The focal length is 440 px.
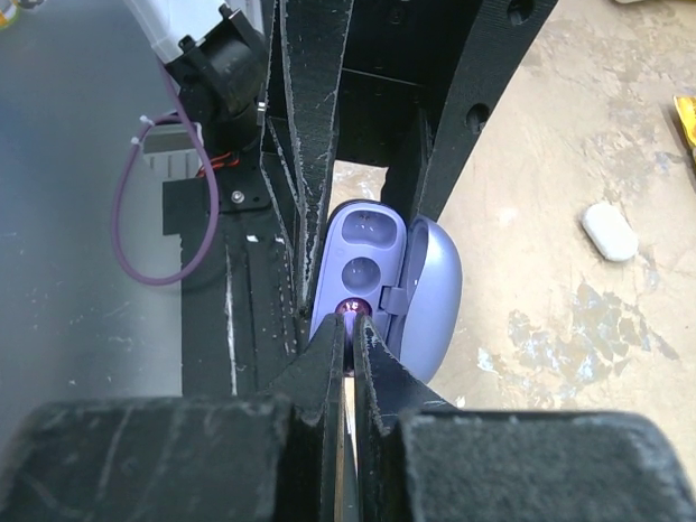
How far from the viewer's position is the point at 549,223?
19.25 inches

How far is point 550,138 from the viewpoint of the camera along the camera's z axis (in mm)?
533

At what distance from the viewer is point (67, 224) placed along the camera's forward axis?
0.472 meters

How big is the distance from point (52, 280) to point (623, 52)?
0.752 m

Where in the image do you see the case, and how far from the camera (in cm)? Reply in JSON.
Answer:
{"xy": [364, 257], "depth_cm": 14.6}

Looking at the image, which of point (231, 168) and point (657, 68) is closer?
point (231, 168)

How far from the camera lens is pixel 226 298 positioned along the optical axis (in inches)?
17.49

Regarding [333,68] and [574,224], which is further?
[574,224]

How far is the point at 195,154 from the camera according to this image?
508 millimetres

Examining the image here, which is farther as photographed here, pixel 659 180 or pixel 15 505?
pixel 659 180

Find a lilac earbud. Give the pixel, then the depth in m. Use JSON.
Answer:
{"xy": [349, 307], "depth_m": 0.147}

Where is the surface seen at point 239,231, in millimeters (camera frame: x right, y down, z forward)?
(-116, -32, 474)

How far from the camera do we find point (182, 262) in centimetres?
45.7

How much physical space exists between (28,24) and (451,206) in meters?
0.590

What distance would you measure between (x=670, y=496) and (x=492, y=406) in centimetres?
42.1

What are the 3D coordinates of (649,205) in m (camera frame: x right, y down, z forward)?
(0.348, -0.064, 0.500)

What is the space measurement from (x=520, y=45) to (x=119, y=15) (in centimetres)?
63.5

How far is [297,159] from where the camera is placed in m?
0.142

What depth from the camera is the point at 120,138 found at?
1.692 ft
